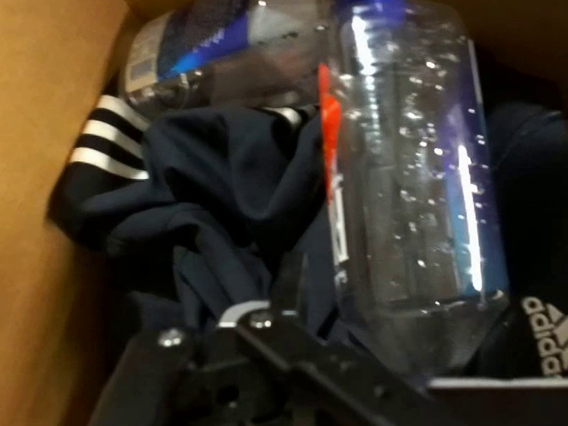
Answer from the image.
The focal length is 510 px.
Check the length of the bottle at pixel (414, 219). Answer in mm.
I'd put the bottle at pixel (414, 219) at 153 mm.
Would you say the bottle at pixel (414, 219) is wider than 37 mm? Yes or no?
yes
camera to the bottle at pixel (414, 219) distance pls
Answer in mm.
Estimated at 191 mm.
